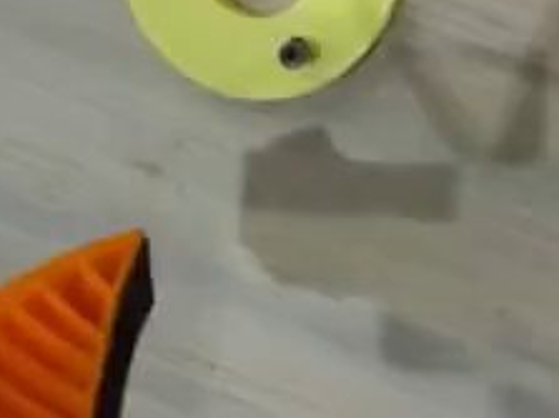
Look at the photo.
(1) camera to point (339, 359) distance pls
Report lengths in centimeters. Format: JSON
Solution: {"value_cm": 33.2}
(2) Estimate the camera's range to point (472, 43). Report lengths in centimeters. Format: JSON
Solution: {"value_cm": 29.3}
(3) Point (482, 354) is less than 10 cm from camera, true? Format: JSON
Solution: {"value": false}
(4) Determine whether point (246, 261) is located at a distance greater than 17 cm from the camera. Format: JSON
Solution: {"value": true}
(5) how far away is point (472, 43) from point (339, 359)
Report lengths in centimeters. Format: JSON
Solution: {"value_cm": 12.2}
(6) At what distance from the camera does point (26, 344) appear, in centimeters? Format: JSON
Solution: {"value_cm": 17.9}
